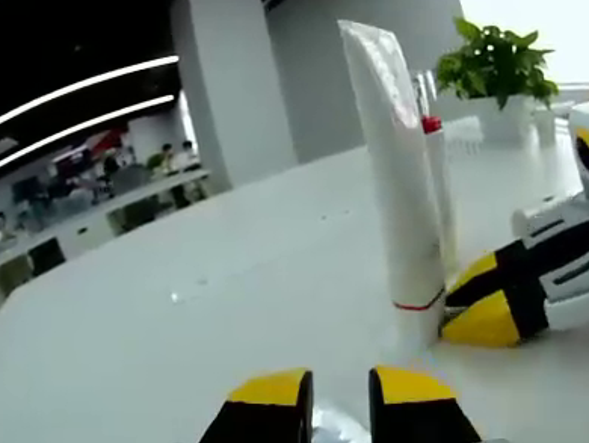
Operator: What's the depth to point (91,396)? Roughly is fine.
Robot: 20 centimeters.
Operator: Which is closer: point (136,102), point (580,396)?
Robot: Point (580,396).
Operator: Am I right that point (224,351) is closer to the camera than point (539,442), or not? True or false?
Robot: False.
Operator: If I'm looking through this camera, how far away is point (145,112)? Roughly is fine.
Robot: 448 centimeters.
Operator: Checking: how far is point (334,94) from my camera right now? Roughly is fine.
Robot: 315 centimeters.
Operator: Let me check the distance from point (539,442) to point (91,396). Roughly is fine.
Robot: 31 centimeters.
Operator: How far is point (224,351) from point (136,102)? Roughly is fine.
Robot: 520 centimeters.
